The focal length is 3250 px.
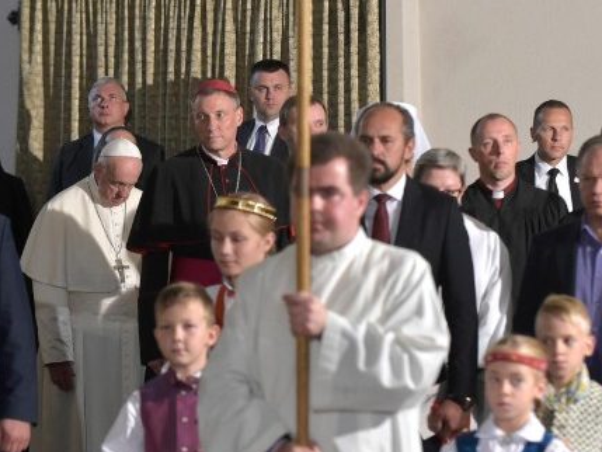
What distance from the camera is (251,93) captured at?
55.3 feet

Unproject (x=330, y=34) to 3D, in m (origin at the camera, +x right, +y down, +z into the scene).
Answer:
(0.18, -1.14, 19.40)

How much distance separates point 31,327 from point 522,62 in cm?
872

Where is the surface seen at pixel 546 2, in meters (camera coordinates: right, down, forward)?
(1.43, -1.30, 18.97)

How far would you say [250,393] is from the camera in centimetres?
775

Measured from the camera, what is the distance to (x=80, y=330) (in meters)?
14.1

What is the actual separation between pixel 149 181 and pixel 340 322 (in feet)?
17.3

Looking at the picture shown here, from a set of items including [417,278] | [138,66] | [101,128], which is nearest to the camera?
[417,278]

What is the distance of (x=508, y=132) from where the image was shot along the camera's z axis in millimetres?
14055

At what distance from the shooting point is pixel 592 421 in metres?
9.56

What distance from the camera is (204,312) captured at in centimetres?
952

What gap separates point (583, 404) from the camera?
9565 mm

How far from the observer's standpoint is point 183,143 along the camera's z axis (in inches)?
781

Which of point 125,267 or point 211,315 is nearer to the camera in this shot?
point 211,315

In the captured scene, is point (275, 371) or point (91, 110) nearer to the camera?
point (275, 371)

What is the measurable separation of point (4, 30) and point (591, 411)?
11968mm

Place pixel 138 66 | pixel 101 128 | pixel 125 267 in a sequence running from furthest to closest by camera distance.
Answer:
1. pixel 138 66
2. pixel 101 128
3. pixel 125 267

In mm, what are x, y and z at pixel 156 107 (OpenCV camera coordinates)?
(-886, -727, 19930)

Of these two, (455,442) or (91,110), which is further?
(91,110)

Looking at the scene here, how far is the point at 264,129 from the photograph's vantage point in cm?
1661

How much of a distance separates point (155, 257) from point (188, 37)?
7898mm

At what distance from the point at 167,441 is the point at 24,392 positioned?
1167 mm

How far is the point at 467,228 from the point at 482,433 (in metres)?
2.97
